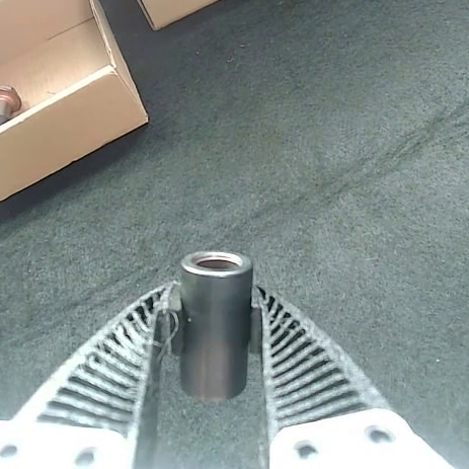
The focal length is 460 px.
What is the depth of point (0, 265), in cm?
26.5
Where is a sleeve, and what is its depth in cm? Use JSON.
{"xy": [213, 337], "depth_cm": 12.0}
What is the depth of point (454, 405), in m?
0.160
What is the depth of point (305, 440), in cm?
7.6
